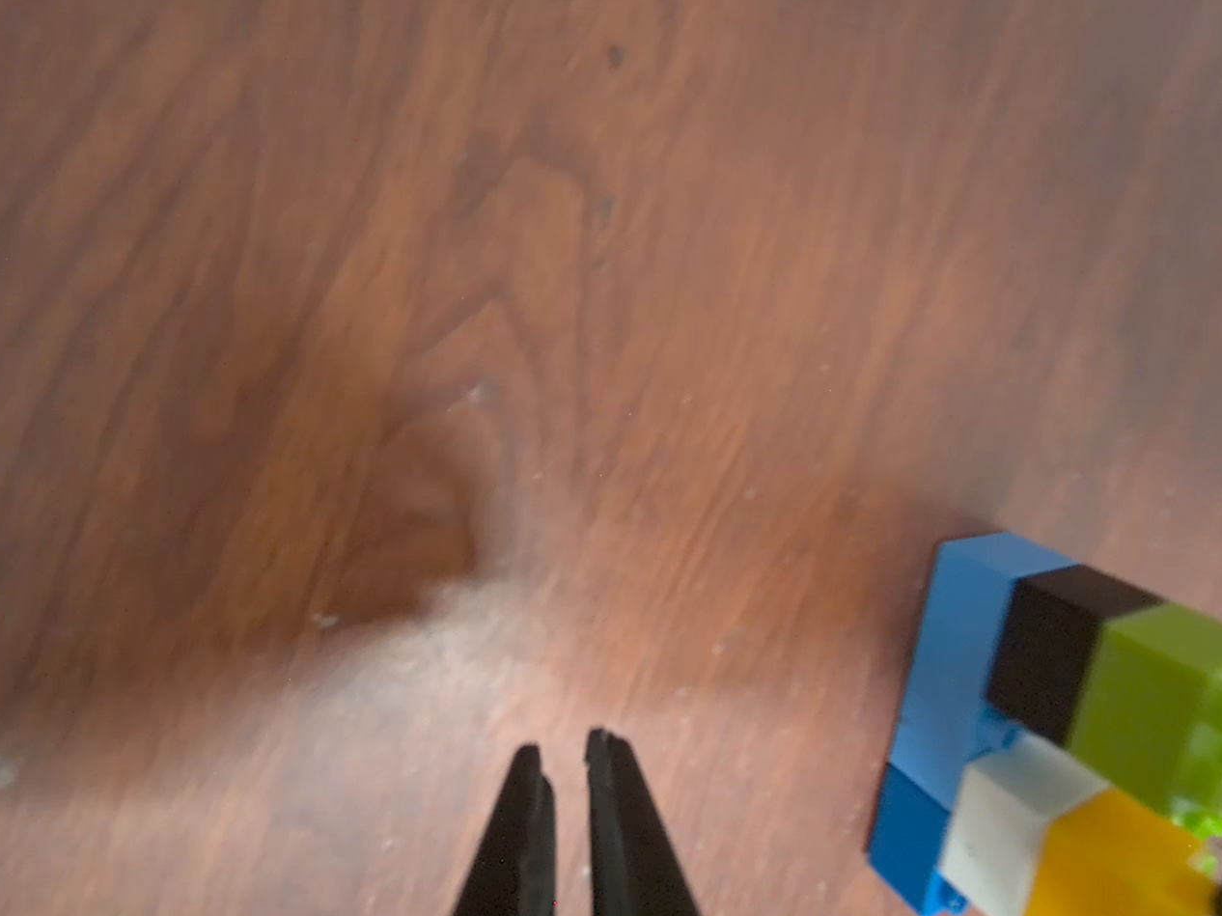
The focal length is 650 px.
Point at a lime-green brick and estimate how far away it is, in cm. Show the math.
Pixel: (1186, 683)
Edges: (1140, 801), (1218, 622)
Apparent size = sqrt((1218 - 1140)**2 + (801 - 622)**2) = 195 px
Physical size ~ 4.0 cm
Distance = focal length * physical size / apparent size = 650 * 4.0 / 195 = 13.3 cm
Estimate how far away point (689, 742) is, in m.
0.146
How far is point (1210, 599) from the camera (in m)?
0.256
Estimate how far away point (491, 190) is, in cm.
9.8
